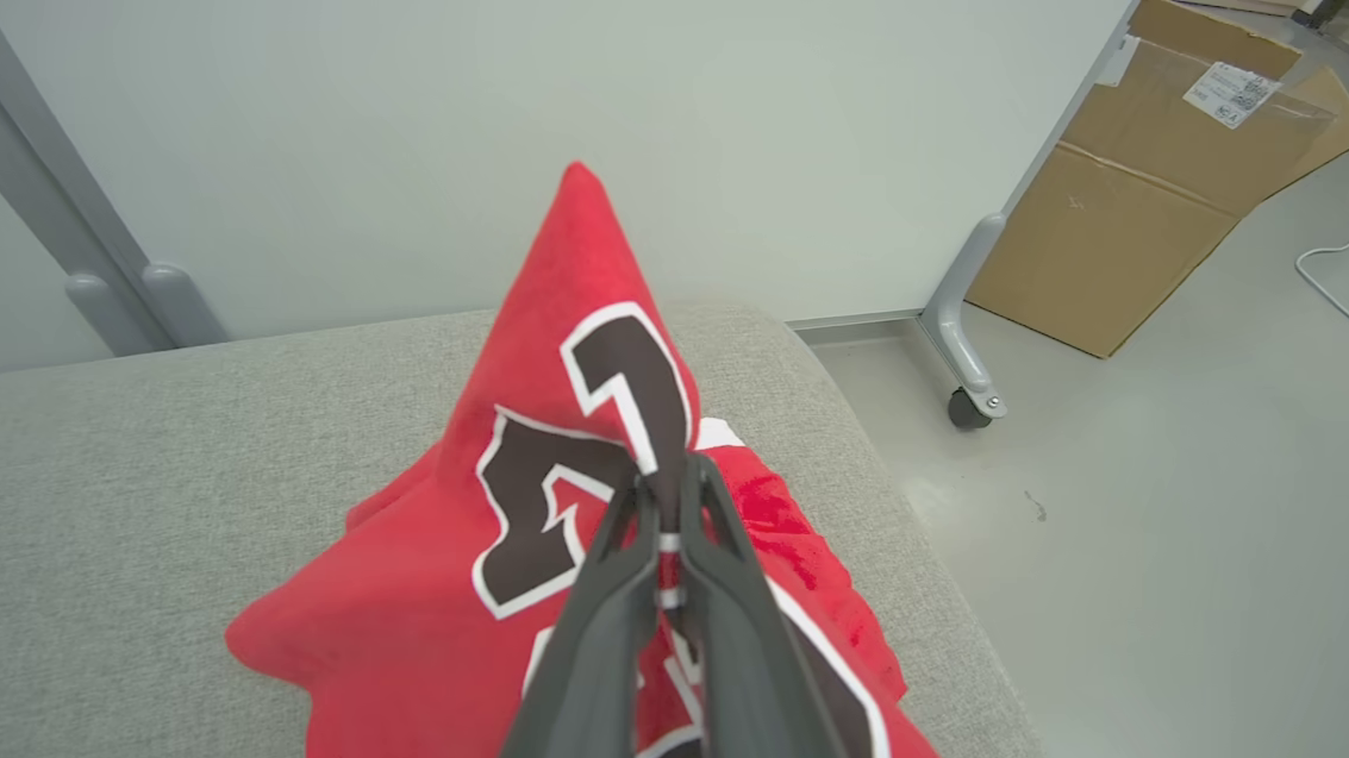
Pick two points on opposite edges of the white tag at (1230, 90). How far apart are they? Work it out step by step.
Physical span ≈ 7.6 cm
Edge pixels: (1204, 74), (1258, 107)
Span in pixels = sqrt((1258 - 1204)^2 + (107 - 74)^2) = 63 px
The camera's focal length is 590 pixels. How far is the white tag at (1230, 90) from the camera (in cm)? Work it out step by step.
Distance = focal length * physical span / span in pixels = 590 * 7.6 / 63 = 71.2 cm
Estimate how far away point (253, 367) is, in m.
0.34
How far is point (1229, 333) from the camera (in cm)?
105.3
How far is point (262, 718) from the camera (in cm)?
22.2
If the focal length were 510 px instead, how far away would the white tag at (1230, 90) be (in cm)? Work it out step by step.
Distance = focal length * physical span / span in pixels = 510 * 7.6 / 63 = 61.5 cm
